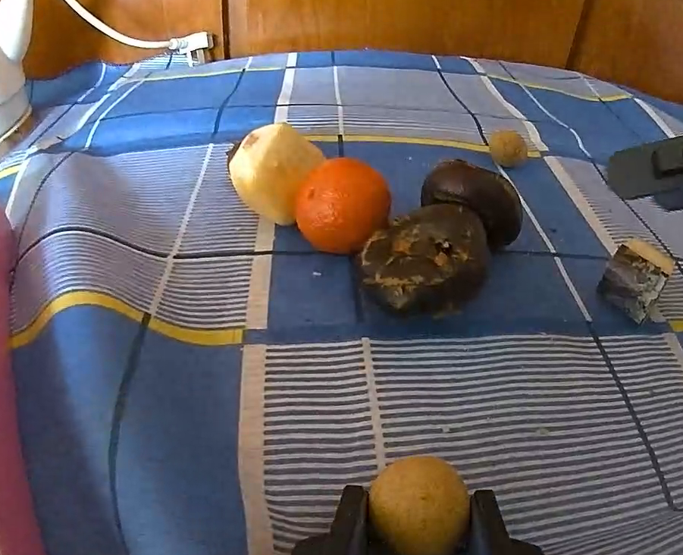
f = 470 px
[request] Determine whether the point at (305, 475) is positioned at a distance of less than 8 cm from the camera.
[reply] No
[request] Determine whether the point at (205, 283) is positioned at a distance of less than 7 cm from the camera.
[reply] No
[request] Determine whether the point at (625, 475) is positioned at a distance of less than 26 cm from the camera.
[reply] Yes
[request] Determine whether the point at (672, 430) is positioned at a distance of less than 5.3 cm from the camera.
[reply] No
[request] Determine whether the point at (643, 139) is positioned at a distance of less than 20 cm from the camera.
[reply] No
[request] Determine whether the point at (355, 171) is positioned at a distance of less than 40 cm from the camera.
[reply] Yes
